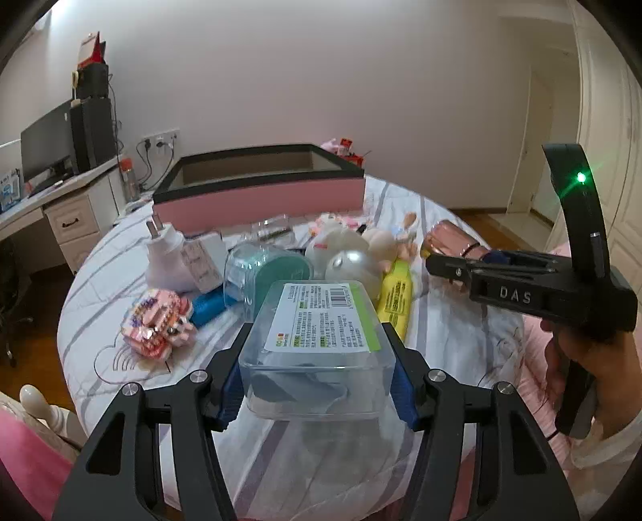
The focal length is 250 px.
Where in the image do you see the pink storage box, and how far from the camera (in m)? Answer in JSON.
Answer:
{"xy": [261, 196], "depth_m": 0.285}

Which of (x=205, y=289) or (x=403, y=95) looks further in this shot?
(x=403, y=95)

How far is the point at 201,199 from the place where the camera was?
0.259 meters

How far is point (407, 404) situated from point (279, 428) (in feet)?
0.246

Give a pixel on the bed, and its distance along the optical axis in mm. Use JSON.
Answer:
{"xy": [450, 345], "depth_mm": 152}

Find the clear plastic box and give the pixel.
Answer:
(317, 353)

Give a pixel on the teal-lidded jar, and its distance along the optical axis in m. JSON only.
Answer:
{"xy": [265, 273], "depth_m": 0.153}

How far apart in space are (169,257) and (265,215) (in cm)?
14.9

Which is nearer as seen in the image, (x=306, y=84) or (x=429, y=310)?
(x=429, y=310)

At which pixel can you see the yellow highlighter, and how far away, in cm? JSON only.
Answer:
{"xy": [395, 297], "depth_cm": 18.0}

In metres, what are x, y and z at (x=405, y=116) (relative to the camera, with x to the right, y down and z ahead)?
(0.648, -1.058, 1.464)

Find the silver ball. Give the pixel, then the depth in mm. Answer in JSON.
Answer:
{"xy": [353, 267], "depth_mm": 170}

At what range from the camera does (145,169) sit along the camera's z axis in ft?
3.647

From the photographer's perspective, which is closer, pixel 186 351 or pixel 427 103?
pixel 186 351

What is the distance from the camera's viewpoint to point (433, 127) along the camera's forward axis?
61.82 inches

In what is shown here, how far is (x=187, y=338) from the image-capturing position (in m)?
0.139

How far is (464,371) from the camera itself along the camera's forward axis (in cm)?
13.3

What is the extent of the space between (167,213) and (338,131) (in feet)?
4.691

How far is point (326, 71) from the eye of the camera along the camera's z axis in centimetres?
114.9

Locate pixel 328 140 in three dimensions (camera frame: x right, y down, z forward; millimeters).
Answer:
(88, -778, 1420)

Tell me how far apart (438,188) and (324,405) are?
89.13 inches

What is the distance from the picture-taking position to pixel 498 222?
2.179 m

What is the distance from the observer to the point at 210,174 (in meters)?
0.435
